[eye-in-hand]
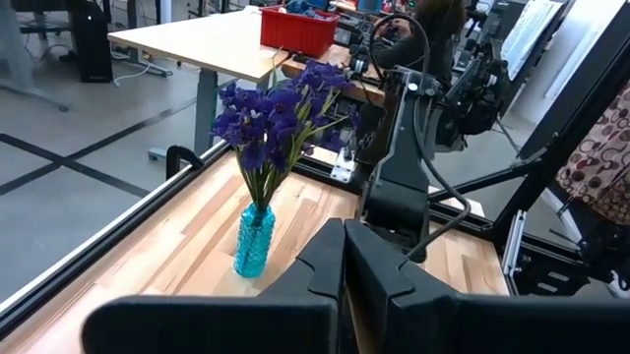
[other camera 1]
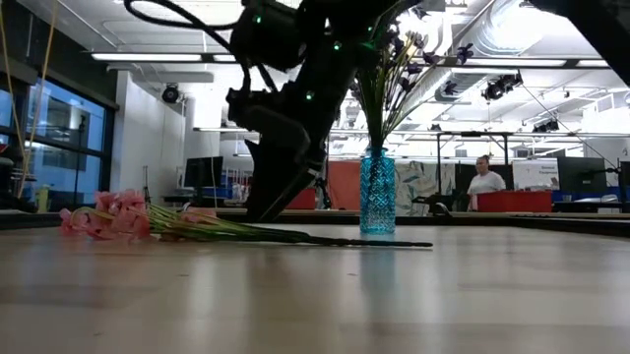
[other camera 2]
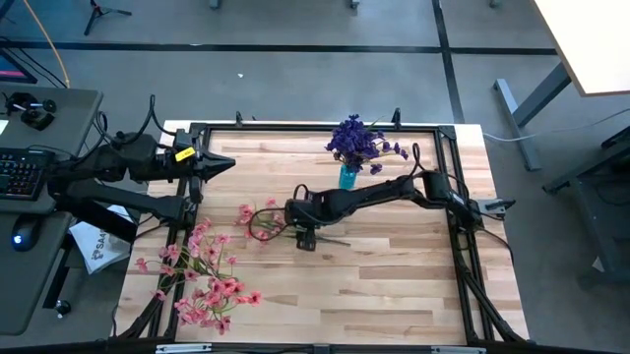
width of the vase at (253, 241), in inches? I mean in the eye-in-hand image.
2.1 inches
